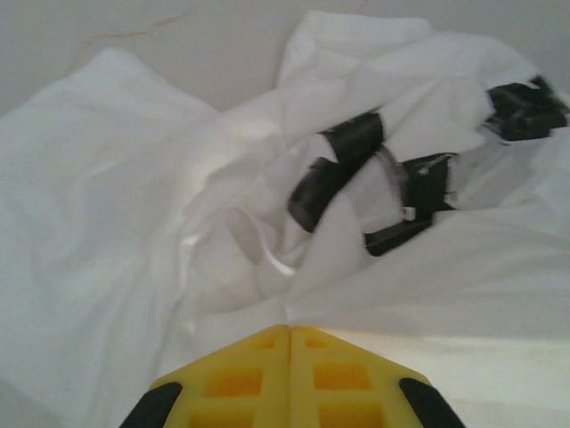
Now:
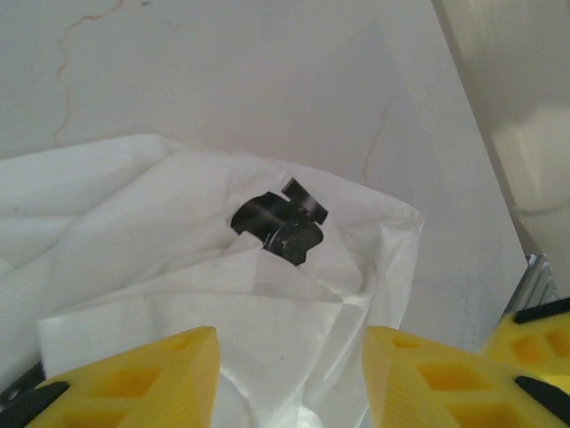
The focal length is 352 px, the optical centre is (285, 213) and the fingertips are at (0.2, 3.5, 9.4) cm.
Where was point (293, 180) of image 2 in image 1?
[538, 76]
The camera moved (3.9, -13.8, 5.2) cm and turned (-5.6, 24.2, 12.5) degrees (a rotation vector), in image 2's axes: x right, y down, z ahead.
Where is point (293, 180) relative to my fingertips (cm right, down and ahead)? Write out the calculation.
Match in image 1: (538, 76)
Lens distortion: small
Without the rotation = (538, 76) rotated by (5.6, -24.2, -12.5) degrees = (331, 30)
Shift in y = 30 - 180 = -150 px
Pixels from centre = 30 - 213 = -183 px
Depth = (focal length * move down - pixels from centre * move ahead) / shift = (352 * (-13.8) - (-183) * 5.2) / (-150) = (-4857.6 - (-951.6)) / (-150) = -3906 / (-150) = 26.0 cm
Right of the camera = (x - centre x) * depth / focal length = (293 - 285) * 26.0 / 352 = 0.6 cm
Down from the camera = (y - centre y) * depth / focal length = (180 - 213) * 26.0 / 352 = -2.4 cm
From the fingertips = (right, down, depth) - fingertips = (0.6, -2.4, 26.0) - (0.2, 3.5, 9.4) = (0.4, -5.9, 16.6) cm
Is that point where the fingertips would close? no
